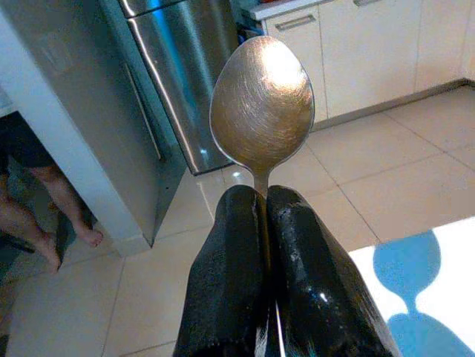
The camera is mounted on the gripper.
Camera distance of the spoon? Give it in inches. 5
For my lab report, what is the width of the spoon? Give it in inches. 2
